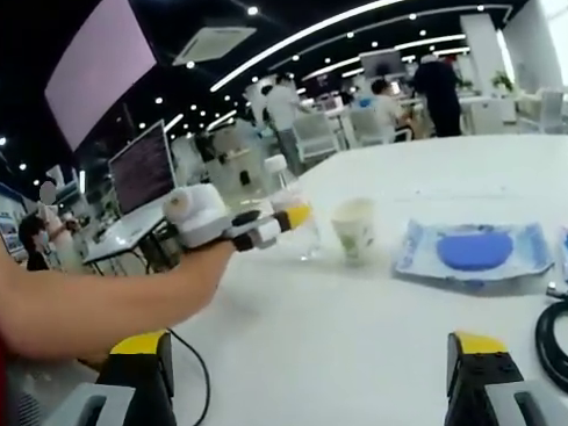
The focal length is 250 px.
Between the blue packs near x=474, y=248 and the surface at x=306, y=122, the one closer to the camera is the blue packs near x=474, y=248.
Seen from the camera, the surface at x=388, y=29 lies at a depth of 407 cm.
The Euclidean distance from the blue packs near x=474, y=248 to the surface at x=382, y=105 measures 245 cm.
The actual distance between the surface at x=306, y=122 and the surface at x=436, y=286 is close to 283 cm.
The depth at the surface at x=209, y=278 is 28 cm.
The surface at x=215, y=210 and the surface at x=209, y=278 are 8 cm apart.
In the comparison between the surface at x=501, y=293 and the surface at x=436, y=286, the closer to the camera is the surface at x=501, y=293.
